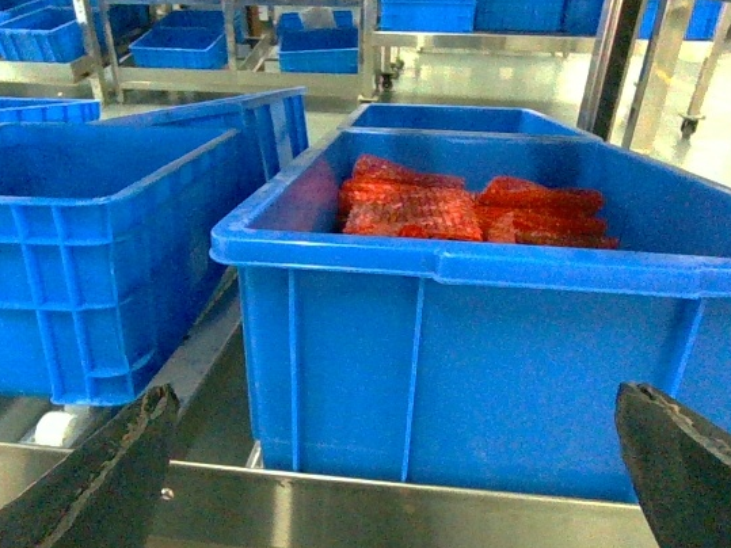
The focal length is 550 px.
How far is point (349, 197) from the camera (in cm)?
67.6
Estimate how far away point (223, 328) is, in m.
0.504
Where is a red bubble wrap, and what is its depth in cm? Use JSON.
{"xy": [369, 166], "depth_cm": 69.4}
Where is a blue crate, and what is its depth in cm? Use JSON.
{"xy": [411, 361], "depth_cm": 29.9}
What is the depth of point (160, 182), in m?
0.447
